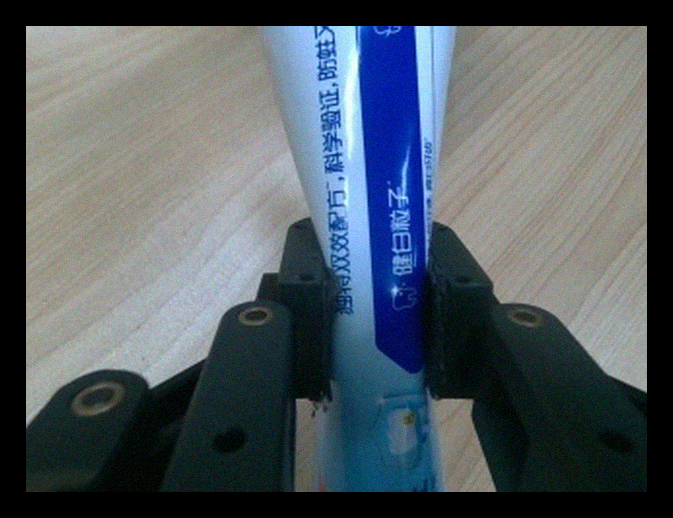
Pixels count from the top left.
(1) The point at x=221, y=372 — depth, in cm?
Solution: About 6.2 cm
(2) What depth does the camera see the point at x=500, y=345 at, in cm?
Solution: About 7.1 cm
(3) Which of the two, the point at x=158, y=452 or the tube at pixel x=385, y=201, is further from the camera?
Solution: The tube at pixel x=385, y=201
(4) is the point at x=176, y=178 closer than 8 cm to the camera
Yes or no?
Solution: No
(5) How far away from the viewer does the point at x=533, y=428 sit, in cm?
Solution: About 5.9 cm
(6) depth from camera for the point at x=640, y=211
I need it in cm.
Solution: About 20.0 cm
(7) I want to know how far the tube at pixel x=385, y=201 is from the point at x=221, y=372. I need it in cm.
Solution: About 4.5 cm
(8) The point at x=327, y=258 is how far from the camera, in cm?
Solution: About 8.8 cm
